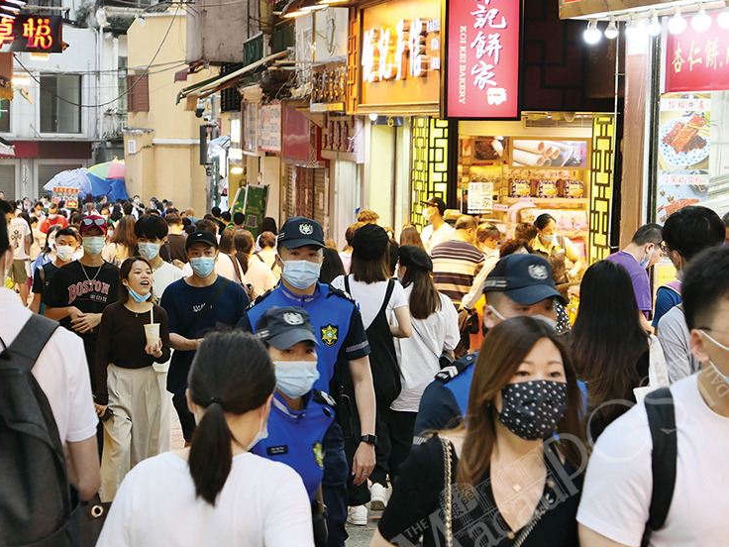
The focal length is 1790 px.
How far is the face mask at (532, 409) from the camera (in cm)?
345.0
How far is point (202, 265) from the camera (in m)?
9.562
